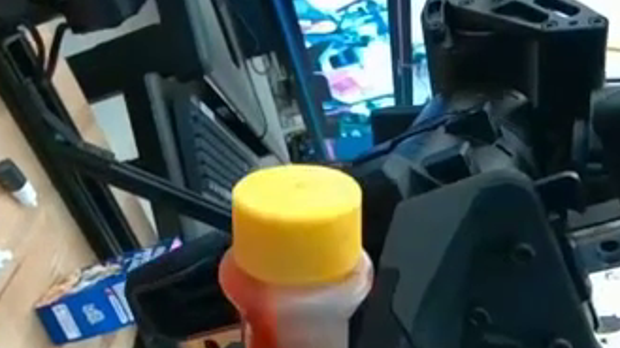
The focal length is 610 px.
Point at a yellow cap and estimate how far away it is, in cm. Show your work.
Pixel: (296, 202)
Opposite edges: (234, 225), (360, 225)
Size in the image = 360 − 234 = 126 px
True size ≈ 1.7 cm
Depth = focal length × true size ÷ size in the image = 610 × 1.7 ÷ 126 = 8.2 cm
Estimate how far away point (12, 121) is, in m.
0.572
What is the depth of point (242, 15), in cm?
103.8
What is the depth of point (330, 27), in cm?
95.2
